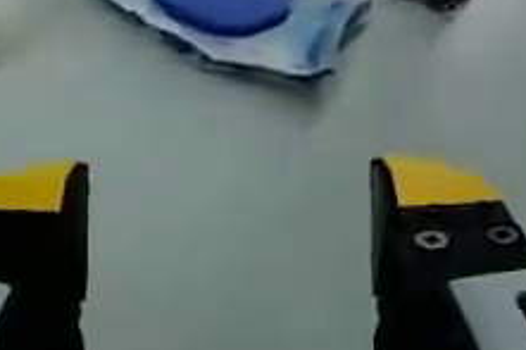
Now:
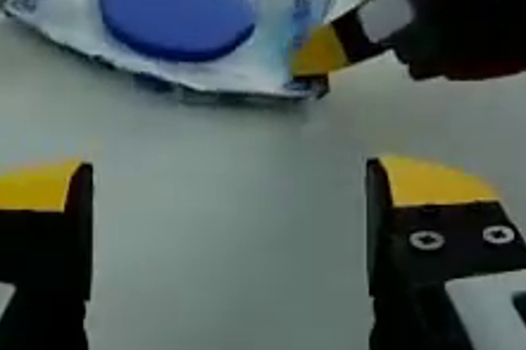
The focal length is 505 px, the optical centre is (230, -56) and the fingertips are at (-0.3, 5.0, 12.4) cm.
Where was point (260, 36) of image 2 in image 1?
[288, 21]
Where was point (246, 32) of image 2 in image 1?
[282, 14]
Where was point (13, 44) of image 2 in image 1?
[51, 21]
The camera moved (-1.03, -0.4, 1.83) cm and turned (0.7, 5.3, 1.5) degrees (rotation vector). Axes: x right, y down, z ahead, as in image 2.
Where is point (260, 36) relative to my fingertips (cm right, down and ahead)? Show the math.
In image 1: (288, 21)
Lens distortion: small
Without the rotation = (288, 21) rotated by (-0.7, -5.3, -1.5) degrees = (243, 26)
Disparity in x = 243 - 260 = -17 px
Pixels from centre = 243 - 230 = 13 px
Depth = (focal length * move right - pixels from centre * move ahead) / disparity = (505 * (-1.03) - 13 * 1.83) / (-17) = (-520.15 - 23.79) / (-17) = -543.94 / (-17) = 32.0 cm
Right of the camera = (x - centre x) * depth / focal length = (260 - 230) * 32.0 / 505 = 1.9 cm
Down from the camera = (y - centre y) * depth / focal length = (36 - (-56)) * 32.0 / 505 = 5.8 cm
Offset = (right, down, depth) - fingertips = (1.9, 5.8, 32.0) - (-0.3, 5.0, 12.4) = (2.2, 0.8, 19.6) cm
Between the fingers? no
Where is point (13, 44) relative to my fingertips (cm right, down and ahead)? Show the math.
In image 1: (51, 21)
Lens distortion: too large to triangulate
Depth by eye ≈ 29.2 cm
Right of the camera ≈ -13.7 cm
Down from the camera ≈ 6.2 cm
Offset = (right, down, depth) - fingertips = (-13.7, 6.2, 29.2) - (-0.3, 5.0, 12.4) = (-13.4, 1.2, 16.8) cm
Between the fingers? no
